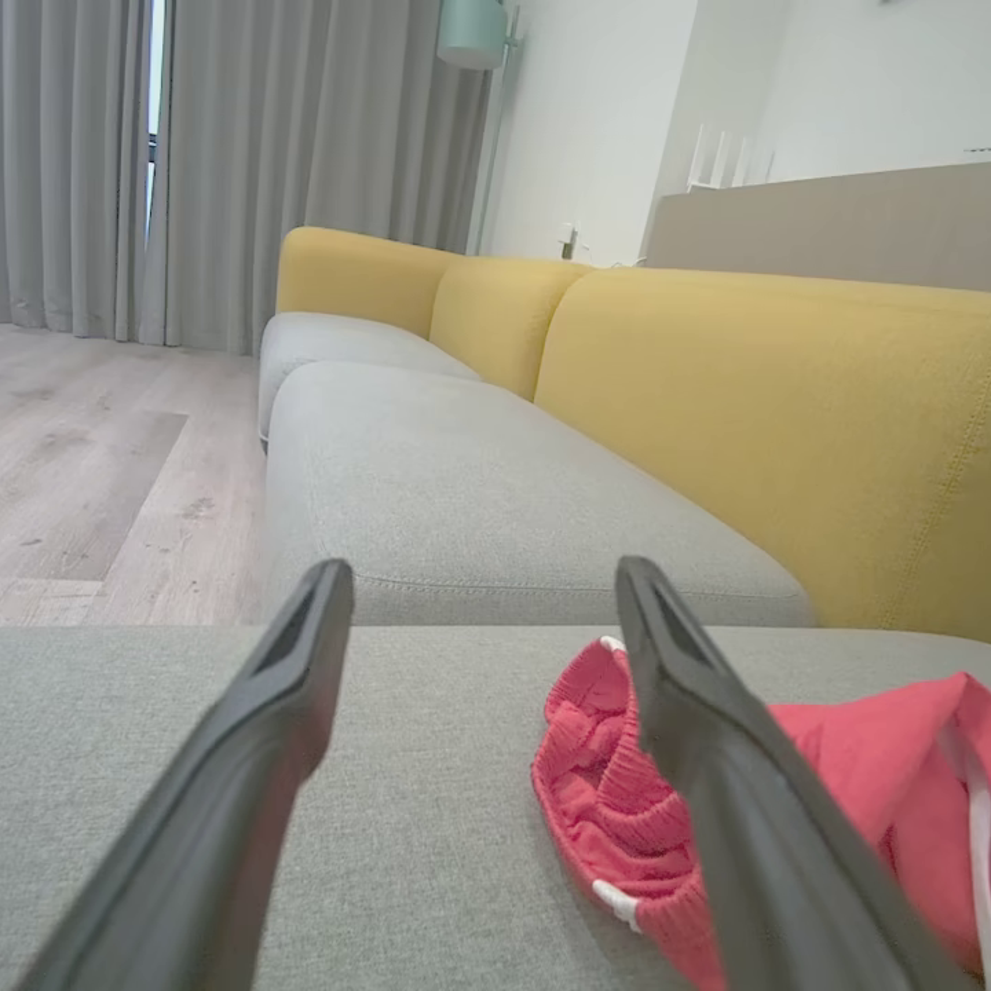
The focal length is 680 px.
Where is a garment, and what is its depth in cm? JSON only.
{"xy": [935, 782], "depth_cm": 24.2}
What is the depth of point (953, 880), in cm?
22.3
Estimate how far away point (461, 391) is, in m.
1.318
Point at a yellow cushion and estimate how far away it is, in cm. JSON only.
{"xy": [898, 424], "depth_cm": 70.9}
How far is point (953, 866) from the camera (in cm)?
22.5
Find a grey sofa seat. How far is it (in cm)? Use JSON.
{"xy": [482, 511], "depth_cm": 68.4}
